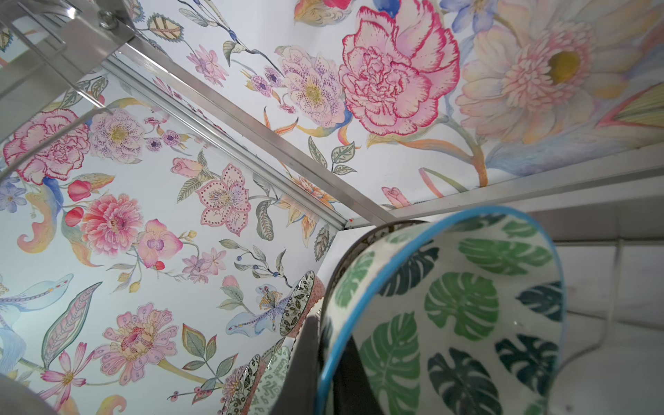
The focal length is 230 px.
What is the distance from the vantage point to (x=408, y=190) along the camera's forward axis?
1.305ft

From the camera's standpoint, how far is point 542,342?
4.33 inches

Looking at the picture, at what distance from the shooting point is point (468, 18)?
0.594ft

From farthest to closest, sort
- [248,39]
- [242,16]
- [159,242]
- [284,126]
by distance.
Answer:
1. [159,242]
2. [284,126]
3. [248,39]
4. [242,16]

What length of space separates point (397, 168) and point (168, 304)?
58.7 cm

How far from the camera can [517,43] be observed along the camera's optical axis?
0.577 ft

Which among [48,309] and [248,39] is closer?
[248,39]

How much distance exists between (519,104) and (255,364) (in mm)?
587

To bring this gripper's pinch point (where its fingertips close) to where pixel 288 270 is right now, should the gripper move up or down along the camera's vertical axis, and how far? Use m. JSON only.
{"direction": "down", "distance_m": 0.143}

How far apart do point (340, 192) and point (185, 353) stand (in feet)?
1.952

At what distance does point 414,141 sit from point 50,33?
327 millimetres

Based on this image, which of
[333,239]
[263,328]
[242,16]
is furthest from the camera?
[333,239]

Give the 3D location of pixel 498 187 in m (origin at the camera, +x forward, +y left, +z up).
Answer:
(0.276, -0.209, 0.010)

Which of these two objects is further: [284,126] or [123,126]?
[123,126]

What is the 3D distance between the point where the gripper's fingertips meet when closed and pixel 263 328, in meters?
0.596

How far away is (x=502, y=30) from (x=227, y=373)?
0.744 meters

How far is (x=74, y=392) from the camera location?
0.473m

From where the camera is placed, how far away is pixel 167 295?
0.550 metres

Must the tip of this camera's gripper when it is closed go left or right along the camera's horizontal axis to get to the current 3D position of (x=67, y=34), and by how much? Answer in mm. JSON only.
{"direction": "left", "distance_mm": 155}

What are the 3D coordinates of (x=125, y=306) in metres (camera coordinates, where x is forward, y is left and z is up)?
(0.521, 0.446, -0.234)

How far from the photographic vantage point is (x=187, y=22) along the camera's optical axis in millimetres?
352

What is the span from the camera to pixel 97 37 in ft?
0.503

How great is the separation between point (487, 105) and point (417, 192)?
183 millimetres

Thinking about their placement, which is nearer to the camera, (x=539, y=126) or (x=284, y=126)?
(x=539, y=126)

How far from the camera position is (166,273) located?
0.556 meters

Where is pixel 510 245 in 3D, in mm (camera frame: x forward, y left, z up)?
(103, -83, -20)

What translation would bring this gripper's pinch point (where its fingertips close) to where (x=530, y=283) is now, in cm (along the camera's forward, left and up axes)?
(1.5, -9.9, 1.2)
